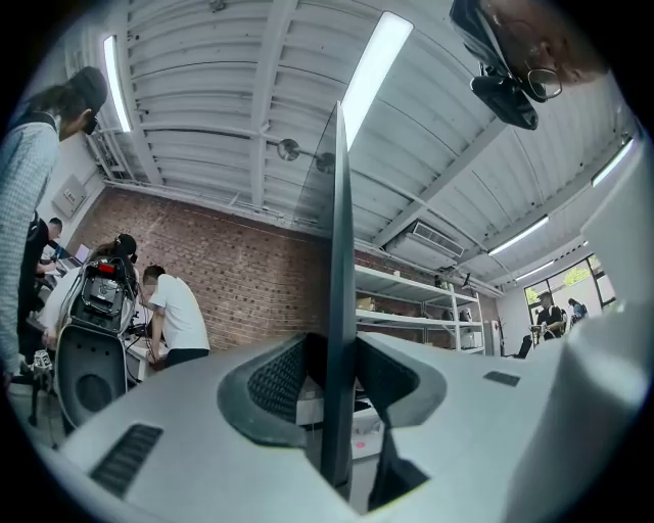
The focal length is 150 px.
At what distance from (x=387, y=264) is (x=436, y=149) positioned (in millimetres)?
1815

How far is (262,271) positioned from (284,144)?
1.387m

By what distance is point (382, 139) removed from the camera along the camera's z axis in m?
1.258

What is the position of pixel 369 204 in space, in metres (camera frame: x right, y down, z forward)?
(0.585, -0.776, 2.047)

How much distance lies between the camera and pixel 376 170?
1575mm

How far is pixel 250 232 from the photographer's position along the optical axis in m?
1.952

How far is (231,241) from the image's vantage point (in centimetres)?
180.7

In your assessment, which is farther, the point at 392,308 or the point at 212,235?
the point at 392,308

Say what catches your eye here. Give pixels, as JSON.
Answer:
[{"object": "white shirt", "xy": [179, 318]}, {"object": "screen", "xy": [339, 236]}]

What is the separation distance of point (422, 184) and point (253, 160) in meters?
2.000

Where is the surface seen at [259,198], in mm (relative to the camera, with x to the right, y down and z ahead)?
(-948, -854, 1950)

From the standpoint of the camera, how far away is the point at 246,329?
1.476 m

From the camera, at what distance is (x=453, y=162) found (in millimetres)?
1262

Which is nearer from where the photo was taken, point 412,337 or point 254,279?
point 254,279

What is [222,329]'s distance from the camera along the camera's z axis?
138.1 centimetres

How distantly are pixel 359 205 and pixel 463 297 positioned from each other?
86.69 inches

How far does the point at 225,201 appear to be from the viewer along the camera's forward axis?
2.001 meters

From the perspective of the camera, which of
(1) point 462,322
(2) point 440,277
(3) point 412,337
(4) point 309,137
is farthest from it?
(2) point 440,277
